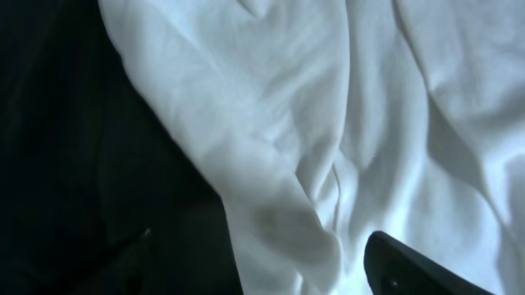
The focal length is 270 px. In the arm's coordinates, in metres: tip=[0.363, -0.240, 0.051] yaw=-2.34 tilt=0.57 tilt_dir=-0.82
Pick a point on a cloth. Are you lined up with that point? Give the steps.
Cloth: at (101, 181)
Where the gripper would land: (257, 230)
Error right in the picture: about -0.080 m
Error up in the picture: about 0.021 m
Picture right, in the arm's axes = (cos(yaw), sin(yaw)) = (cos(-2.34), sin(-2.34)) = (-0.696, -0.718)
Picture up, in the arm's axes = (-sin(yaw), cos(yaw)) = (0.718, -0.696)
Move = error right * picture right + error up * picture up = -0.080 * (-0.696, -0.718) + 0.021 * (0.718, -0.696) = (0.071, 0.043) m
Goal = tip + move = (0.363, -0.240) + (0.071, 0.043) = (0.434, -0.197) m
Distance to move = sqrt(0.071^2 + 0.043^2) = 0.083 m
Lined up (within 0.02 m)? 0.083 >= 0.02, so no
